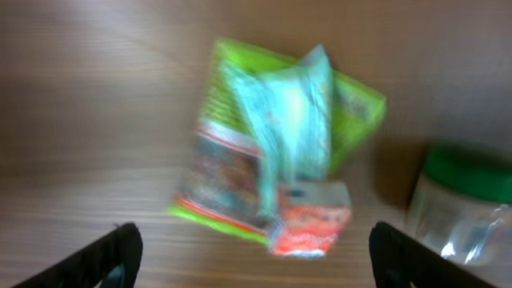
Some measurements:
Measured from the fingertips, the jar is 7.0 inches away.
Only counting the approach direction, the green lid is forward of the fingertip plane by 3.8 inches.
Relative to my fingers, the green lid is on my right.
